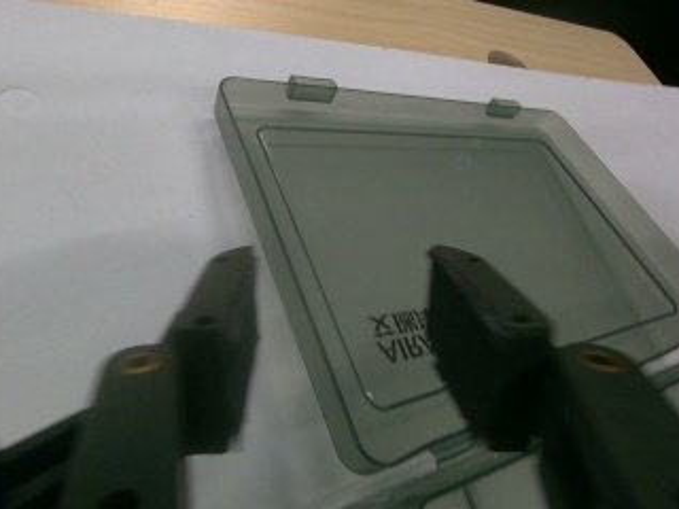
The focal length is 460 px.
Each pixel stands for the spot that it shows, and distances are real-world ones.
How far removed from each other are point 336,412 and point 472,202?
13.1 centimetres

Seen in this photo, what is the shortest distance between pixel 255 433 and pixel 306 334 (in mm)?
31

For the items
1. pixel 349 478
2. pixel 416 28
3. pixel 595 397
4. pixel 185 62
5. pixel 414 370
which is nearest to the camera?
pixel 595 397

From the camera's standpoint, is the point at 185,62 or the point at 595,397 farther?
the point at 185,62

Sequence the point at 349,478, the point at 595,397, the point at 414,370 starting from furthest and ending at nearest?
the point at 414,370
the point at 349,478
the point at 595,397

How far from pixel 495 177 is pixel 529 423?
18.1 cm

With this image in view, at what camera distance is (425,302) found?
173mm

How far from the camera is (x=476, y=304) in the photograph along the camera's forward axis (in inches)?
3.18

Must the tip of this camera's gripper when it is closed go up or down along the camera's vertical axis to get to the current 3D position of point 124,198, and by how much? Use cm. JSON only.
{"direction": "up", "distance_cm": 2.5}

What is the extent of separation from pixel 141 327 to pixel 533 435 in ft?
0.322

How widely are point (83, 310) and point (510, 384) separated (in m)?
0.105

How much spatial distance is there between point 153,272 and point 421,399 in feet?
0.290

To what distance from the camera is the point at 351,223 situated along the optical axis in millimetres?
177

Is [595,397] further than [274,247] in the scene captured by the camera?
No

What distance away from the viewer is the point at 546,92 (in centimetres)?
31.9

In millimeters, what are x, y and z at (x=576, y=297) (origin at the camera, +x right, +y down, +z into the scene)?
(107, 20, 219)

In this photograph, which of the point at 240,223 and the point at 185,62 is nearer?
the point at 240,223

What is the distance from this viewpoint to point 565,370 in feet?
0.223

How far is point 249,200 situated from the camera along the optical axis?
0.157 m

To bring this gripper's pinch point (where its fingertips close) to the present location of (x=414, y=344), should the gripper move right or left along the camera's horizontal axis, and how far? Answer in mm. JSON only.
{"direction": "right", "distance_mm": 25}

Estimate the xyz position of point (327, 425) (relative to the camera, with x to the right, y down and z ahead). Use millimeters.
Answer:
(-3, 48, 128)

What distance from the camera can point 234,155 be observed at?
16.3cm

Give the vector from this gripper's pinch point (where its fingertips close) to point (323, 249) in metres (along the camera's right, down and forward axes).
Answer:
(-0.006, -0.009, 0.051)

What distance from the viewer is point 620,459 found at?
53 millimetres

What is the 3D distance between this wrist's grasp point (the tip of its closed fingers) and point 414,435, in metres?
0.050

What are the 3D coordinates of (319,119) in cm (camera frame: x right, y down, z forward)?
(-0.9, -5.8, 19.8)

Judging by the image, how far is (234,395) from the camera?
75 mm
